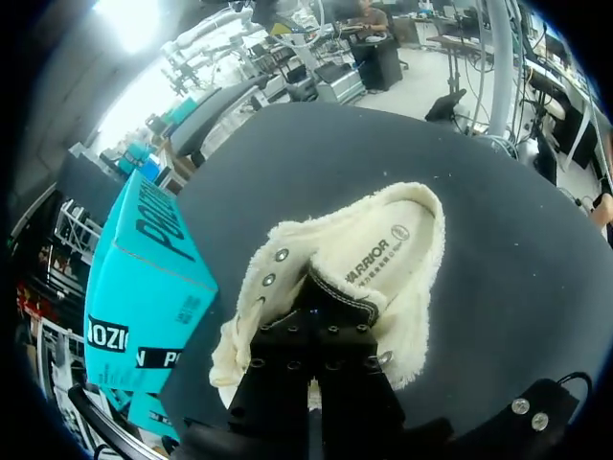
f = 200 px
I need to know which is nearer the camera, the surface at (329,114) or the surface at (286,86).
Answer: The surface at (329,114).
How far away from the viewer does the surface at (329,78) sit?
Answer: Approximately 1.399 m.
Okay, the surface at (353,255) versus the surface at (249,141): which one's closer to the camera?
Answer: The surface at (353,255).
